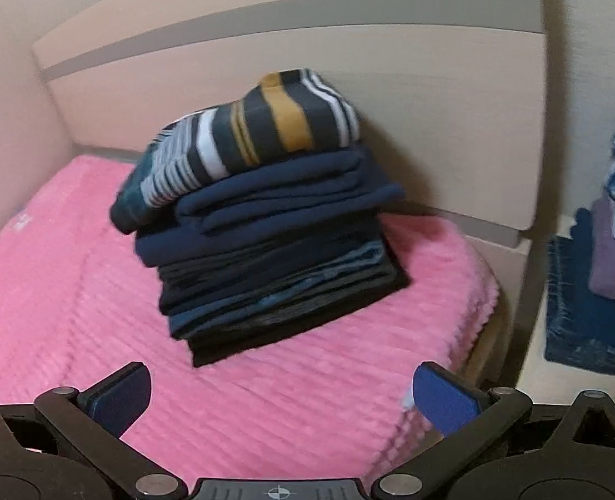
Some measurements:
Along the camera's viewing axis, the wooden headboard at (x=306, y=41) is 0.561 m out.
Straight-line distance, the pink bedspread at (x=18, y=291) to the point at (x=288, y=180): 0.914 m.
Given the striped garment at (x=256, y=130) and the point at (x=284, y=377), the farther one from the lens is the point at (x=284, y=377).
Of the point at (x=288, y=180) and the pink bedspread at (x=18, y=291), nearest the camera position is the point at (x=288, y=180).
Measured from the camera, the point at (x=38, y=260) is 0.982 m away.
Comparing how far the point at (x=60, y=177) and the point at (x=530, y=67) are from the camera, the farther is the point at (x=60, y=177).
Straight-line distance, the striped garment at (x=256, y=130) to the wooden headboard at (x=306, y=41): 0.224 m.
